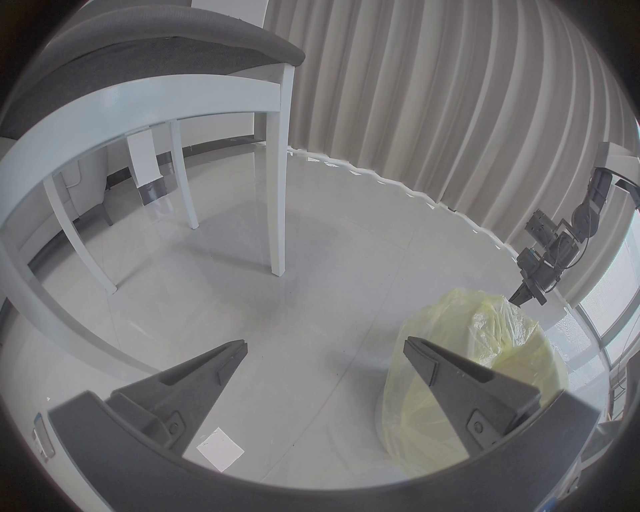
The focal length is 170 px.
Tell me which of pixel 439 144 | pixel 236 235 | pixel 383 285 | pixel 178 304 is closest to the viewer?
pixel 178 304

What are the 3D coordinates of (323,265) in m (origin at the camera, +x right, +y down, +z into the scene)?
(0.009, 0.025, 0.490)

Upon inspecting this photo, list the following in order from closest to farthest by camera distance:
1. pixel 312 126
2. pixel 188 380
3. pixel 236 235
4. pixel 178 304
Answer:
pixel 188 380 < pixel 178 304 < pixel 236 235 < pixel 312 126

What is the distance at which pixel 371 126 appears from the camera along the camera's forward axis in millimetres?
985

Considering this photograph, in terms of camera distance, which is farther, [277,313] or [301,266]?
[301,266]

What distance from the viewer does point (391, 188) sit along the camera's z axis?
1.07 m

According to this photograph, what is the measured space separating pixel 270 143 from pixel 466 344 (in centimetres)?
35.0

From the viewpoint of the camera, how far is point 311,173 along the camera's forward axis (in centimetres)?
103.2

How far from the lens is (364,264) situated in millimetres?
516

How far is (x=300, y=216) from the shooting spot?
65.5cm

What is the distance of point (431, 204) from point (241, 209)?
116.3 centimetres

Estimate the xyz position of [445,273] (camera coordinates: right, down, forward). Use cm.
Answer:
(45.9, 6.1, 54.4)

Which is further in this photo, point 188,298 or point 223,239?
point 223,239

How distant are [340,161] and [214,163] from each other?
97.5cm

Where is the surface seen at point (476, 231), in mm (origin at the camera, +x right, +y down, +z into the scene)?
(1034, -167, 888)

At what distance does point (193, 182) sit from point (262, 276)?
31.97 inches

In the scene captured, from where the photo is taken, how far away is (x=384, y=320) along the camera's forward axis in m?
0.39

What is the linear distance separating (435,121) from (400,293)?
108.3 cm

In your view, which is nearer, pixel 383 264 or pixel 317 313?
pixel 317 313

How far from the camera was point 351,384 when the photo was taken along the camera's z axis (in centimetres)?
28.0

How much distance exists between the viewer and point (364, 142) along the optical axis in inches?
41.86

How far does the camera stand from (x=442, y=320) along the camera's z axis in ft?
0.54

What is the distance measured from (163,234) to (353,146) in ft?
4.30
